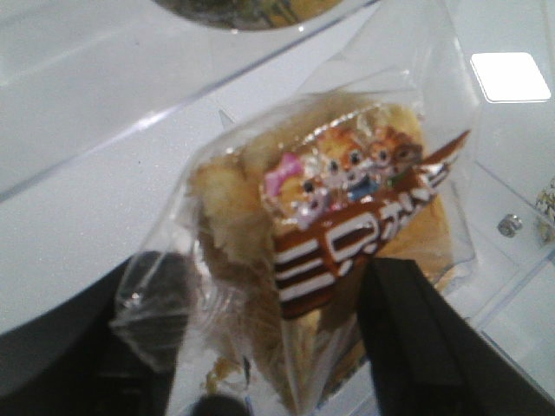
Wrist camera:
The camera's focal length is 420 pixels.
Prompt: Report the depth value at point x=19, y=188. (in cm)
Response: It's 30.9 centimeters away.

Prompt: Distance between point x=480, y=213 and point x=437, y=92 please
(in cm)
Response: Just about 12.3 centimeters.

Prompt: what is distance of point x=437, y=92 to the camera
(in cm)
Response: About 37.4 centimeters.

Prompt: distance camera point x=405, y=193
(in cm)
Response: Its depth is about 10.5 centimeters.

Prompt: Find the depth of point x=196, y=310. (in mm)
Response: It's roughly 97 millimeters from the lens.

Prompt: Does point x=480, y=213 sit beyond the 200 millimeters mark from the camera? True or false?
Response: True

